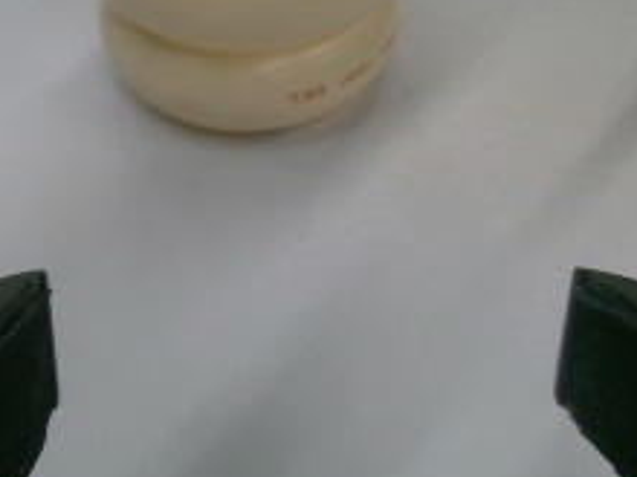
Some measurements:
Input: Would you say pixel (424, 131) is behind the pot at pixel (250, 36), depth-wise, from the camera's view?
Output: yes
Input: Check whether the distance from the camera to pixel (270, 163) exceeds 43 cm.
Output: no
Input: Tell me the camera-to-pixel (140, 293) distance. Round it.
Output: ~18 cm
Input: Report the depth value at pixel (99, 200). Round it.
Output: ~19 cm
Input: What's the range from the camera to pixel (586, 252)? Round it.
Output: ~20 cm
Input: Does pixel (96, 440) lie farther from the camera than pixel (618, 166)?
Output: no
